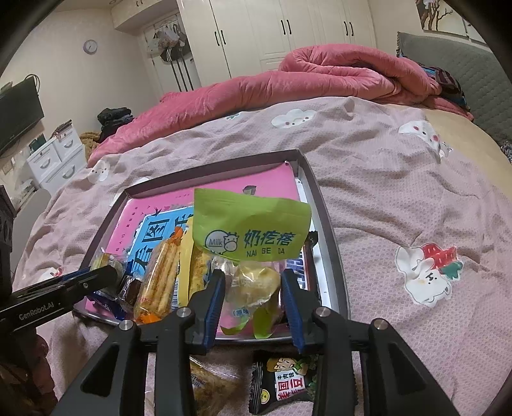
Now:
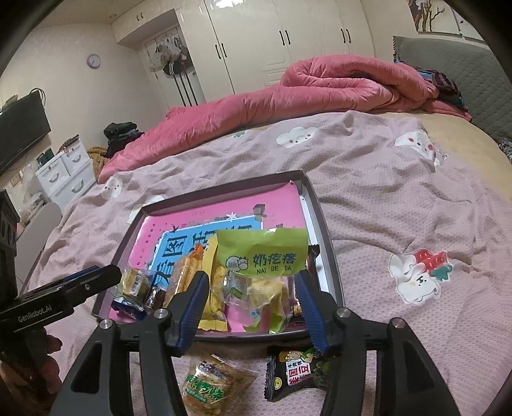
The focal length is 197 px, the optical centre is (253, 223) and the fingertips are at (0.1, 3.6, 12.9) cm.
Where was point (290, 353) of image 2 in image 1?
[280, 362]
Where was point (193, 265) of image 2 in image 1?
[171, 252]
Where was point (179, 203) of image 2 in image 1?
[163, 184]
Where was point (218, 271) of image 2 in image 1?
[199, 259]
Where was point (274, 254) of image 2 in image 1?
[270, 232]
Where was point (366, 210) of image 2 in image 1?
[371, 195]
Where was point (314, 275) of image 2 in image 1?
[311, 266]
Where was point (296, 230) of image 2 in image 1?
[298, 205]
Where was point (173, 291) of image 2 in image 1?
[148, 282]
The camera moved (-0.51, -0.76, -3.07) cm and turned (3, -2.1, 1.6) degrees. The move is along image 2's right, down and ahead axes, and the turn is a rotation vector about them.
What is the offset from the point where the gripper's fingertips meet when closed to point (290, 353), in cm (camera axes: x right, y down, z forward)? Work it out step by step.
In image 1: (280, 362)
Lens distortion: large, but it has little effect on this depth
Corrected for the turn = (280, 362) rotated by (-3, 2.1, -1.6) degrees = (293, 378)
Disparity in y = 378 - 353 = 25 px
Pixels from centre = 378 - 223 = 155 px
Depth = (focal length * move down - pixels from centre * move ahead) / disparity = (197 * (-0.76) - 155 * (-3.07)) / 25 = (-149.72 - (-475.85)) / 25 = 326.13 / 25 = 13.0 cm
Right of the camera: about 2.9 cm
Down from the camera: about 10.4 cm
From the fingertips = (right, down, depth) - fingertips = (2.9, 10.4, 13.0) - (0.1, 3.6, 12.9) = (2.8, 6.8, 0.1) cm
Between the fingers? no
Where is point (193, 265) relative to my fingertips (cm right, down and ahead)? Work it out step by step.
In image 1: (171, 252)
Lens distortion: too large to triangulate
Depth: about 20.3 cm
Right of the camera: about -6.5 cm
Down from the camera: about 4.5 cm
From the fingertips = (right, down, depth) - fingertips = (-6.5, 4.5, 20.3) - (0.1, 3.6, 12.9) = (-6.6, 0.9, 7.4) cm
Between the fingers? no
